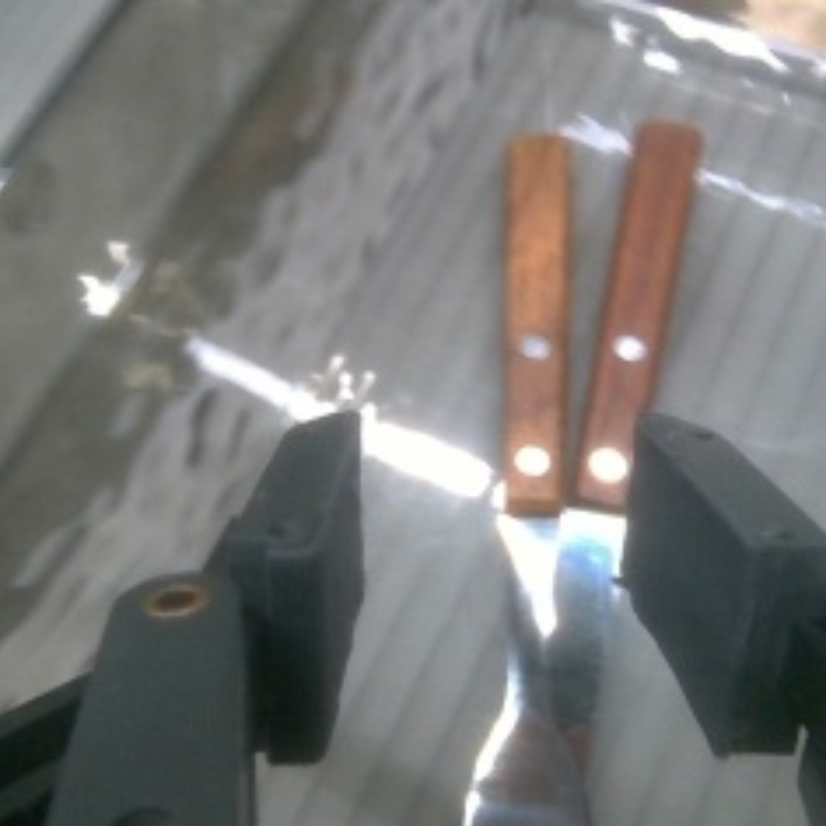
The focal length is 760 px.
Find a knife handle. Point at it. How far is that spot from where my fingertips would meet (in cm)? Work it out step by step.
Where the fingertips would meet: at (486, 464), depth: about 11.2 cm
Knife handle: at (666, 148), depth: about 18.8 cm
Forward = object depth - fingertip depth = 18.8 - 11.2 = 7.6 cm
Right of the fingertips: about 5.1 cm
Down from the fingertips: about -7.4 cm
Distance = sqrt(forward^2 + right^2 + down^2) = sqrt(7.6^2 + 5.1^2 + (-7.4)^2) = 11.8 cm
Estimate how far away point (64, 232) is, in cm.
14.3
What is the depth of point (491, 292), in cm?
19.6
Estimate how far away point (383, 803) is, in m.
0.16
